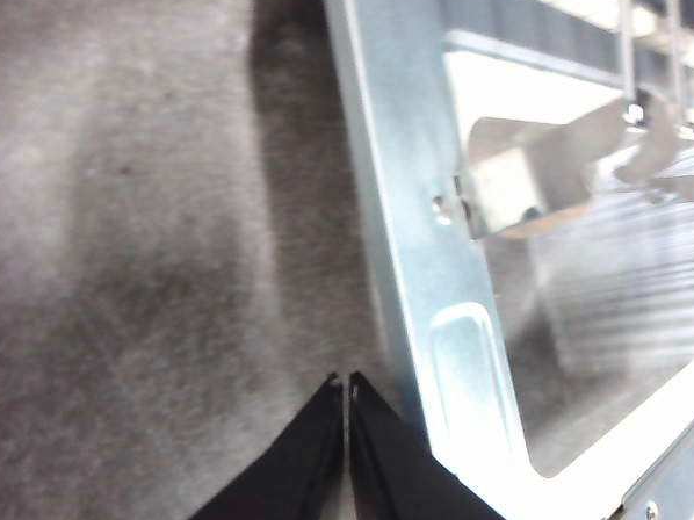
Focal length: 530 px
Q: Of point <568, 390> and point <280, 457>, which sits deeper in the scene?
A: point <568, 390>
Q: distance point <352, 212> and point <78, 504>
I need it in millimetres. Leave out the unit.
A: 101
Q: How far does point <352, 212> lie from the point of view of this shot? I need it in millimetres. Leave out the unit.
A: 162
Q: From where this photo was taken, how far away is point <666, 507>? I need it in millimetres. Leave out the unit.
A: 174
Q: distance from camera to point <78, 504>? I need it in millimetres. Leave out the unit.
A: 105
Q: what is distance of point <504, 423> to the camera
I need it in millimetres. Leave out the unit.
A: 127
